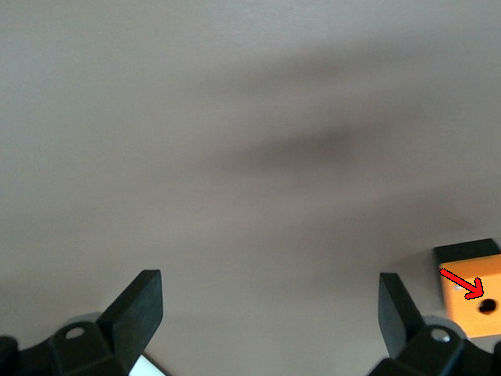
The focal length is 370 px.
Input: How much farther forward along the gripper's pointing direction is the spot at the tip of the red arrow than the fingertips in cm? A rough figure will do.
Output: approximately 21 cm
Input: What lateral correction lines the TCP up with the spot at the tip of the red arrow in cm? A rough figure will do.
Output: 20 cm to the right
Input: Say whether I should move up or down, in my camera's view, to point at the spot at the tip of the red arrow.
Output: down
